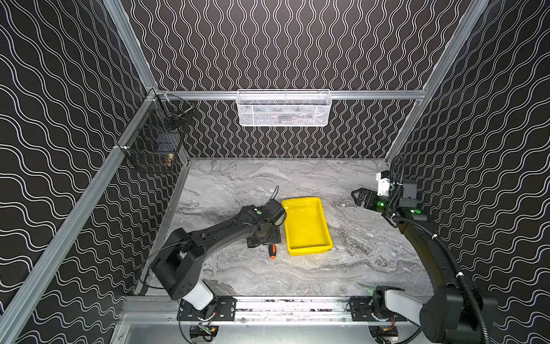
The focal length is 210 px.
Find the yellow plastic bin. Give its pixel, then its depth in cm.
(308, 232), 94.7 cm
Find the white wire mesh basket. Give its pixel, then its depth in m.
(275, 103), 0.606 m
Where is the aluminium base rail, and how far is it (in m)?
(167, 319), 0.738 m
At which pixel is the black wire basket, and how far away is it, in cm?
(154, 144), 95.8 cm
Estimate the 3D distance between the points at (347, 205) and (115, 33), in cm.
113.4
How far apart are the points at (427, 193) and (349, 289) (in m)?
0.55
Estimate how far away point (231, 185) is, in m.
1.11
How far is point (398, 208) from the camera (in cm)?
60.2
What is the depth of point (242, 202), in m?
1.05
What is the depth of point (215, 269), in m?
0.85
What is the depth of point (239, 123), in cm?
93.8
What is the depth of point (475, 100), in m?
0.72
